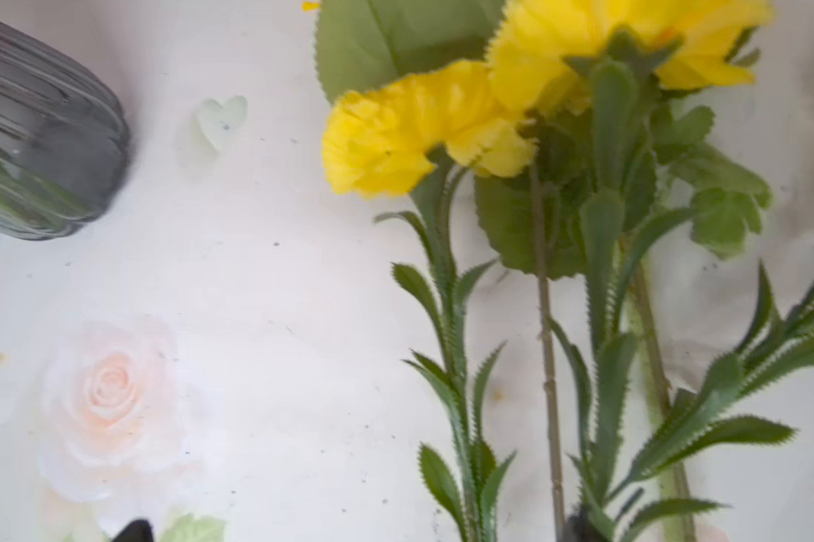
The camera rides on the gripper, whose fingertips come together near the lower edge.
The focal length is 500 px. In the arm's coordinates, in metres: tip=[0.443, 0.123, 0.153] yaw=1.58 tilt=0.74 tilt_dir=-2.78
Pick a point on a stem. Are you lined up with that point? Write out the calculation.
Stem: at (539, 213)
Going straight down, the gripper lands at: (441, 454)
Error right in the picture ≈ 0.042 m
Error up in the picture ≈ 0.085 m
Picture right, in the arm's axes = (cos(yaw), sin(yaw)) = (cos(1.58), sin(1.58)) = (-0.009, 1.000)
Picture up, in the arm's axes = (-sin(yaw), cos(yaw)) = (-1.000, -0.009)
Move = error right × picture right + error up × picture up = 0.042 × (-0.009, 1.000) + 0.085 × (-1.000, -0.009) = (-0.085, 0.041) m
Goal = tip + move = (0.443, 0.123) + (-0.085, 0.041) = (0.358, 0.164) m
Distance to move = √((-0.085)² + 0.041²) = 0.094 m
Lined up (within 0.02 m)? 0.094 ≥ 0.02, so no
